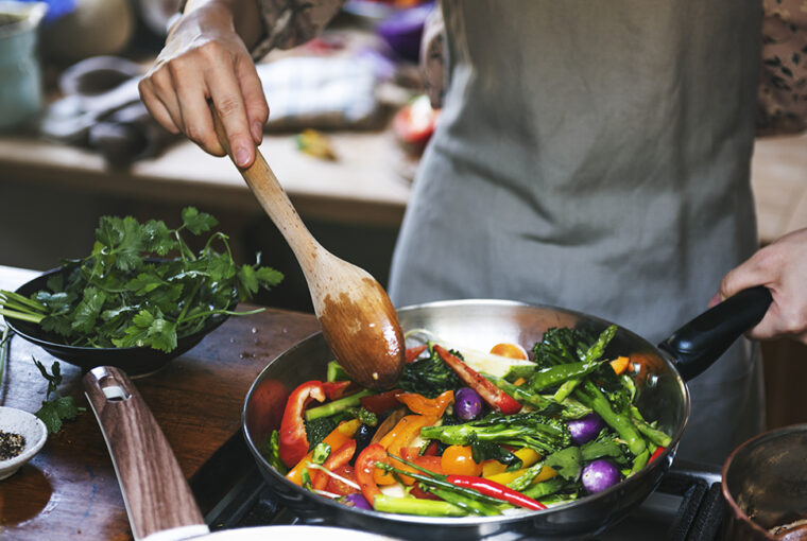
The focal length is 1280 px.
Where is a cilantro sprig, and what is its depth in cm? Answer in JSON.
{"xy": [57, 402], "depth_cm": 87.4}
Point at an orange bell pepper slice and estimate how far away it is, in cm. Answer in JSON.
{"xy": [330, 440], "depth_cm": 85.2}
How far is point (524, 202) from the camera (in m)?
1.14
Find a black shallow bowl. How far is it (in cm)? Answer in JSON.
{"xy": [103, 355], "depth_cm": 89.1}
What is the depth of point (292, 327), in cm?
103.9
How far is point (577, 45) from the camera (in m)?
1.08
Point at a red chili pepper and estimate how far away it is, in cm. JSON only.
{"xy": [496, 491], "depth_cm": 77.9}
